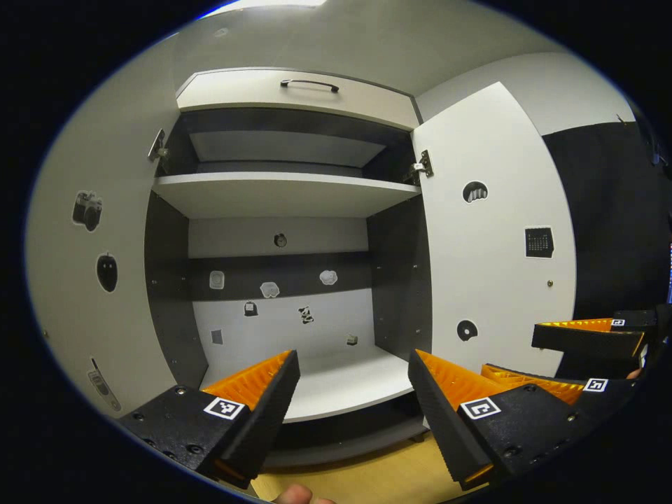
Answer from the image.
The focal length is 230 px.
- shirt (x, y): Shirt not found.
